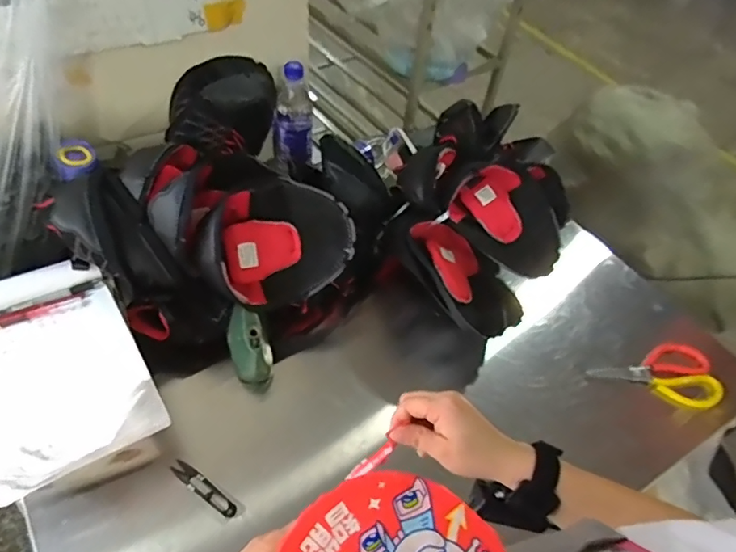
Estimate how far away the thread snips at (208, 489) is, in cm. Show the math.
Endpoints: (174, 465), (236, 515)
Actual span ≈ 9.9 cm
Apparent span = √((236 − 174)² + (515 − 465)²) = 80 px
Focal length ≈ 500 px
Depth = focal length × actual span ÷ apparent span = 500 × 9.9 ÷ 80 = 61.9 cm
